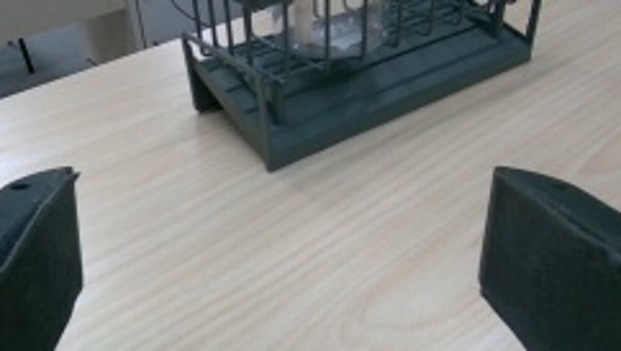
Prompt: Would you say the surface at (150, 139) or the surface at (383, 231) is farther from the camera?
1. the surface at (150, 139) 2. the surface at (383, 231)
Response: 1

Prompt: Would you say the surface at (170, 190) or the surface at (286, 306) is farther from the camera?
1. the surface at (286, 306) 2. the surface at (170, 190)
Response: 2

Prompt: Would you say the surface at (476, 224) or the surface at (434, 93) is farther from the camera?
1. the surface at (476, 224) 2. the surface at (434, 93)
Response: 2

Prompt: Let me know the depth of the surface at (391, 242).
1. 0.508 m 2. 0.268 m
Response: 2

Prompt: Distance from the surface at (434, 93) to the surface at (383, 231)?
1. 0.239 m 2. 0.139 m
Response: 2

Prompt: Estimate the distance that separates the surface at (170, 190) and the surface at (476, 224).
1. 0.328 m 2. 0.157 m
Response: 2

